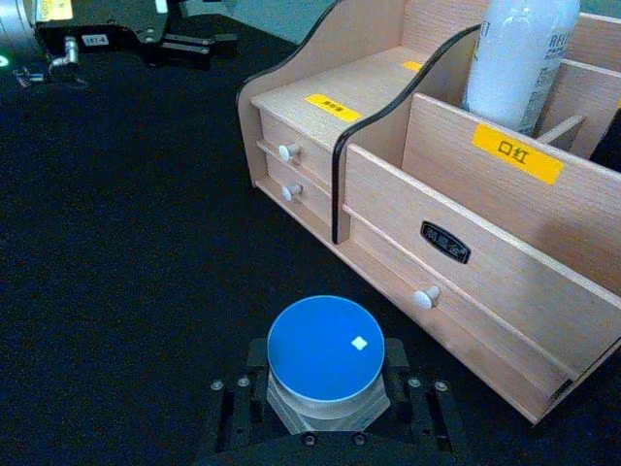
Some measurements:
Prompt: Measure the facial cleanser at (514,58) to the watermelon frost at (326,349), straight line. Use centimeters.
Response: 17.5

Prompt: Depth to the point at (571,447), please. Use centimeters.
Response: 19.0

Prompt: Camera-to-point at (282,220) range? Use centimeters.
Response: 31.6

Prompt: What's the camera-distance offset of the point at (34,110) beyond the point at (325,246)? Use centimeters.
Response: 17.8

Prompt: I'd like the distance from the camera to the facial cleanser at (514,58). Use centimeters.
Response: 19.6

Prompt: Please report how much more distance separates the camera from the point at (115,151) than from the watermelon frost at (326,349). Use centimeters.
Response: 24.5

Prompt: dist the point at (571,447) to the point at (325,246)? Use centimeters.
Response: 18.5

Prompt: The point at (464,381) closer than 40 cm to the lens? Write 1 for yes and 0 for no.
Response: 1

